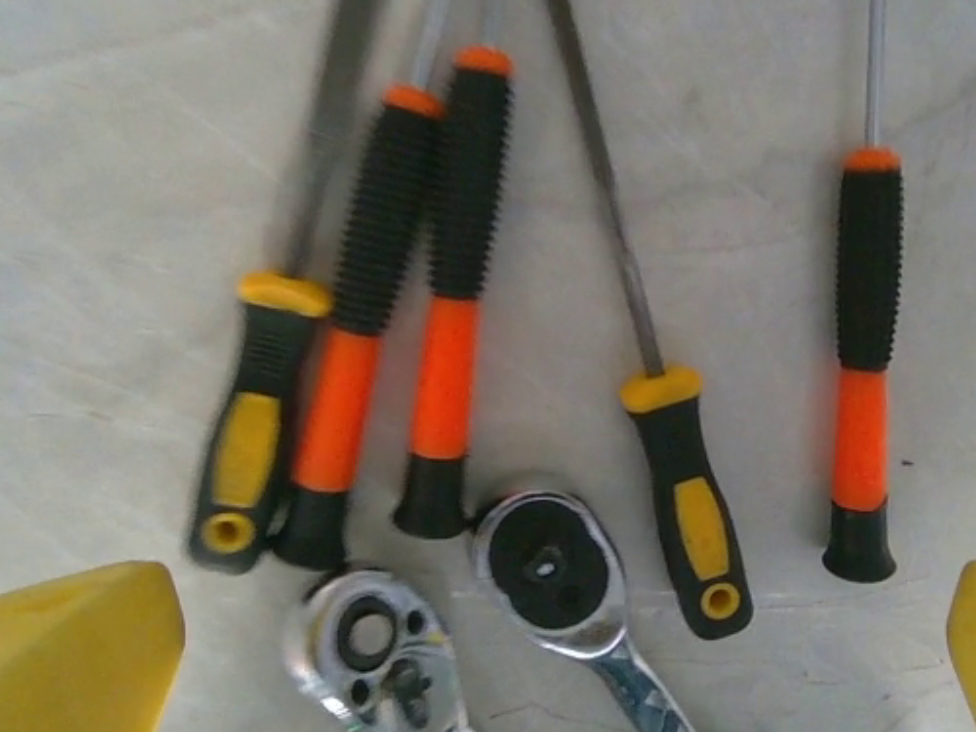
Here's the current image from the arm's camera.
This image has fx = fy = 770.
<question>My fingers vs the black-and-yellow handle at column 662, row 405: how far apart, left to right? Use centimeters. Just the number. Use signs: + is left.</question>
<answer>-2.1</answer>
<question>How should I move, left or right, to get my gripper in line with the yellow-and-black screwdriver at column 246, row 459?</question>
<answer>left</answer>
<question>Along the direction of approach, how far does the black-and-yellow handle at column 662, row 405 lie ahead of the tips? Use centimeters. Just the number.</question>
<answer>6.5</answer>
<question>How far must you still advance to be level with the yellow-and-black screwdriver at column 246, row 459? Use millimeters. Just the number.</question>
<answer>50</answer>
